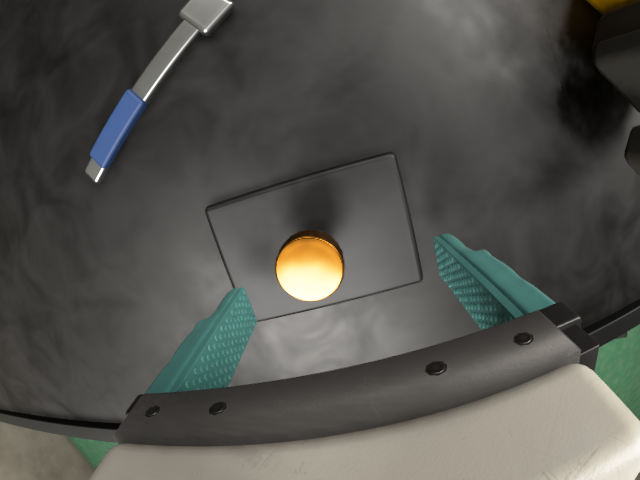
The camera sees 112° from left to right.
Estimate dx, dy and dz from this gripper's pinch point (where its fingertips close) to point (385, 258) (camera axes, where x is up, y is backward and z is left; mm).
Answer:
(12, -27, -30)

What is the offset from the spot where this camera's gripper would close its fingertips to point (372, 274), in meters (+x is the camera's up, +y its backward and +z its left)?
(0.001, -0.030, -0.022)

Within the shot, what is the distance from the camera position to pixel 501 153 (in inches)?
7.69

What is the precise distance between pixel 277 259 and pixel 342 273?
0.034 m

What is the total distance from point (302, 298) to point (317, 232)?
3.6cm

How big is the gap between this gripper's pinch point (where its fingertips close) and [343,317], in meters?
0.058

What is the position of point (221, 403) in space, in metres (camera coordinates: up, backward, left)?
(-0.039, -0.069, 0.023)

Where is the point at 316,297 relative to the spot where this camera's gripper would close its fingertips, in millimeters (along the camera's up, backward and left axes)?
(-7, 12, 14)

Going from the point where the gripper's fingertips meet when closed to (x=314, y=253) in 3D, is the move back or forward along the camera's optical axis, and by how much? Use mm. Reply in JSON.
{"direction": "back", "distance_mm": 18}

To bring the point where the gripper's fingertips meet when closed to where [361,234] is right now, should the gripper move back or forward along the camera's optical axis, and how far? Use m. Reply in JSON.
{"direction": "forward", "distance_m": 0.023}

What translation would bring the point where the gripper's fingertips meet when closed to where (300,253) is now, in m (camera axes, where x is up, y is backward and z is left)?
(0.017, 0.018, 0.022)

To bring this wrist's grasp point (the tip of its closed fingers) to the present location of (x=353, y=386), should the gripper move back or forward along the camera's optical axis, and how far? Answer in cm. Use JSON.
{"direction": "back", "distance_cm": 11.9}

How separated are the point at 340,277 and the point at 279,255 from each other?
3.3 cm

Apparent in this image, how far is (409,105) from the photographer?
0.191 meters

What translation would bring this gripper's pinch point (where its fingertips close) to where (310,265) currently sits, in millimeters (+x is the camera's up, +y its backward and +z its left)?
(11, 17, 17)

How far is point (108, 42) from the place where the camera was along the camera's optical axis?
0.603 ft

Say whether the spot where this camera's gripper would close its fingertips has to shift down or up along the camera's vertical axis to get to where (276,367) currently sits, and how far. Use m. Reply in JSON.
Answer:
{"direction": "down", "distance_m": 0.078}

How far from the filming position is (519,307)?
0.283ft

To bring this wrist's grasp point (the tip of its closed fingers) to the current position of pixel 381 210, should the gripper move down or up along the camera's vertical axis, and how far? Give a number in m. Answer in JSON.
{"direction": "up", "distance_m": 0.042}

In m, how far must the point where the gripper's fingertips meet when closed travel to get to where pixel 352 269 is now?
0.031
